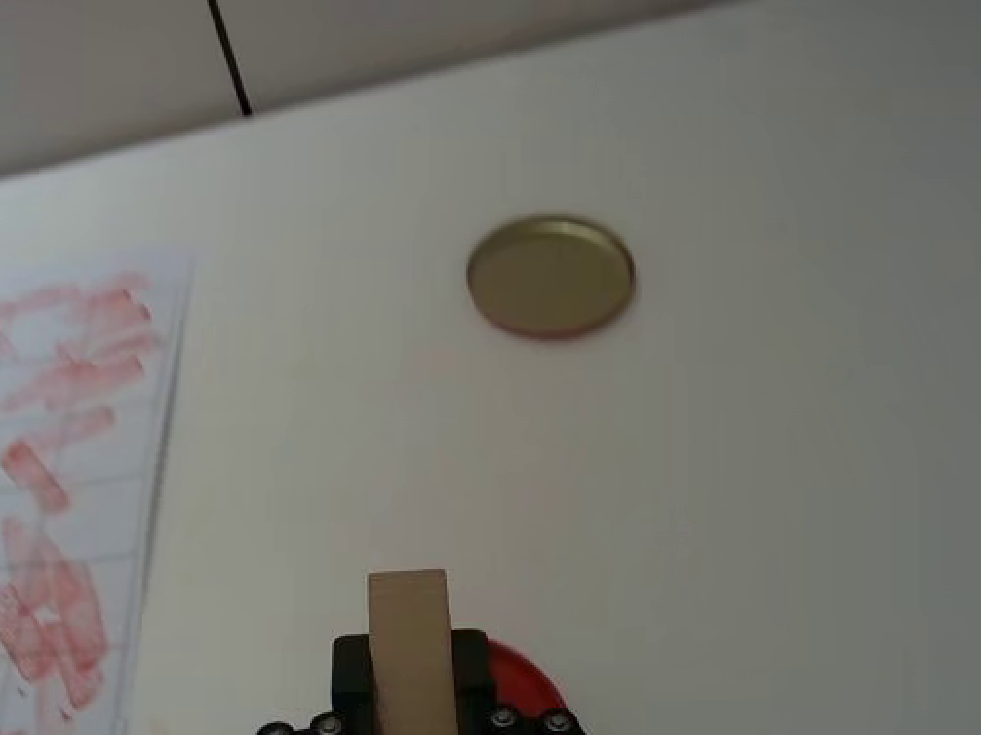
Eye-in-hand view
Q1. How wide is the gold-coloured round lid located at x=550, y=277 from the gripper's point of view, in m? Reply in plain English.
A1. The gold-coloured round lid located at x=550, y=277 measures 0.064 m across.

